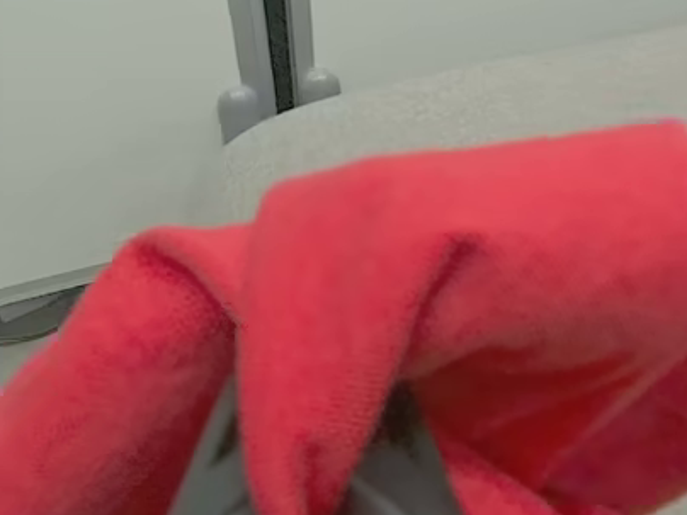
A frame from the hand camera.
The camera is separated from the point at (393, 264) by 7.7 centimeters.
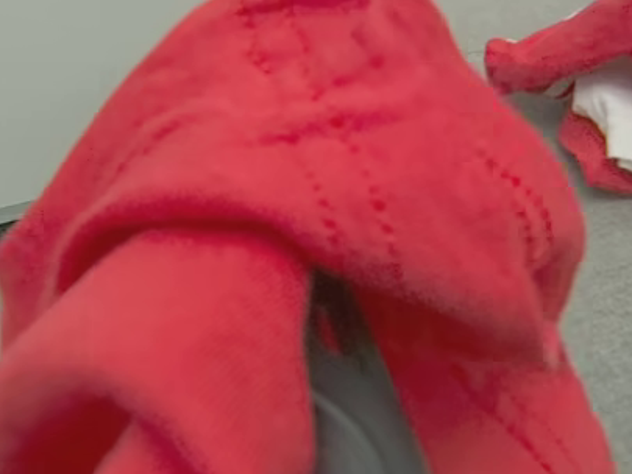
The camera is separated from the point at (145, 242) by 7.5 centimeters.
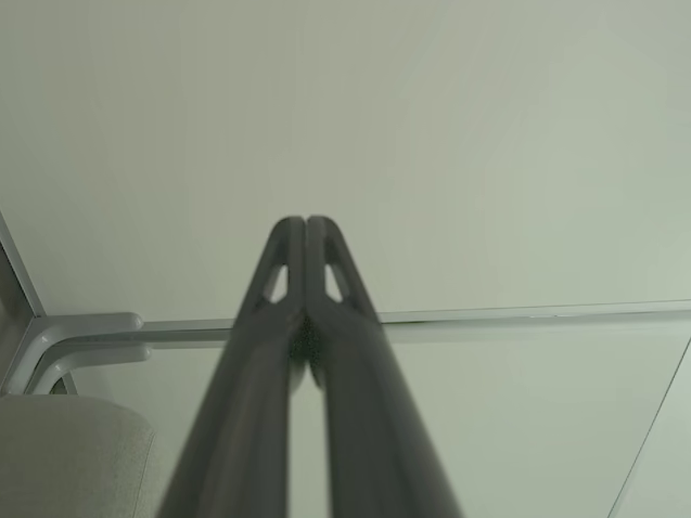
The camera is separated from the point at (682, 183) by 79.9 centimeters.
